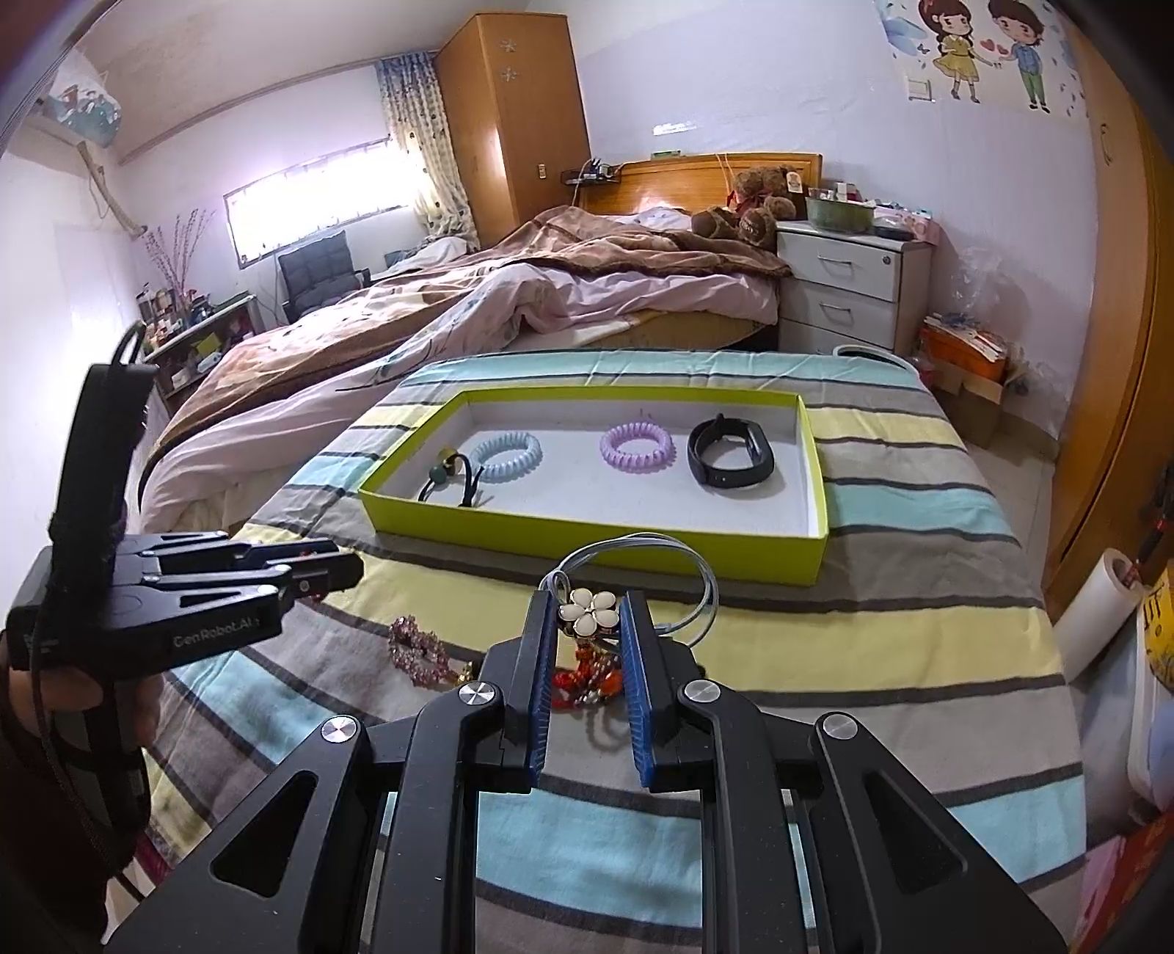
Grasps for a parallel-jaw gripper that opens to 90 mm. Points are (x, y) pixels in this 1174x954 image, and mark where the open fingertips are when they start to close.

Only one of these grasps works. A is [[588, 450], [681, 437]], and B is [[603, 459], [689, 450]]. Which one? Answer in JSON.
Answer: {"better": "A", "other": "blocked"}

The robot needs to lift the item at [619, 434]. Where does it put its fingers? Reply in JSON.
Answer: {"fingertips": [[575, 460], [692, 434]]}

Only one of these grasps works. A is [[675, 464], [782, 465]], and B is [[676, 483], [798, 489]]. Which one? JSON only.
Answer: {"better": "A", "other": "slips"}

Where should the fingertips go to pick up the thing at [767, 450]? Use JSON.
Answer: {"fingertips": [[672, 454], [784, 461]]}

